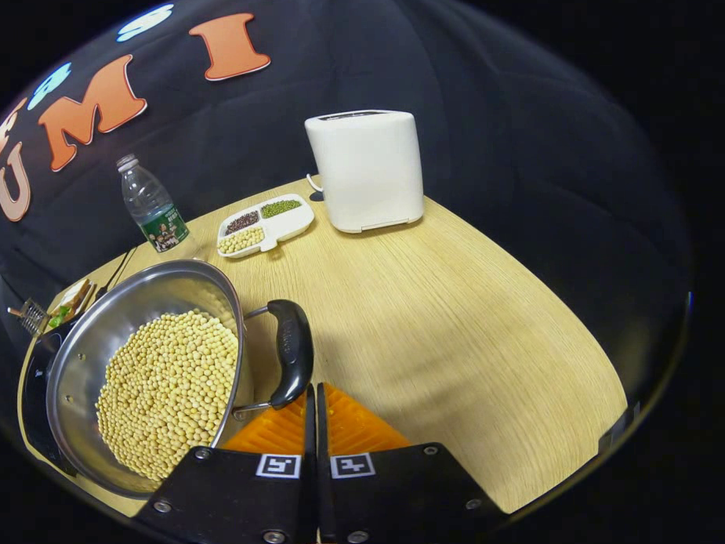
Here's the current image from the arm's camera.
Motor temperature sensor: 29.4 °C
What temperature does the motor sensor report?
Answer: 29.4 °C
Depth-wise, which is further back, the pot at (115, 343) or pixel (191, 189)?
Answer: Pixel (191, 189).
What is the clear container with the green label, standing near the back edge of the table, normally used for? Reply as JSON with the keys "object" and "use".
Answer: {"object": "plastic bottle", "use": "holding a drink such as water"}
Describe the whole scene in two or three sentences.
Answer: A gripper with orange fingers reaches over a light wooden table, next to a metal pot holding many pale yellow beans. Further back are a plastic bottle, a divided white tray of different beans and a white boxy appliance. Behind the table hangs a dark cloth with large orange and pale blue letters on it.
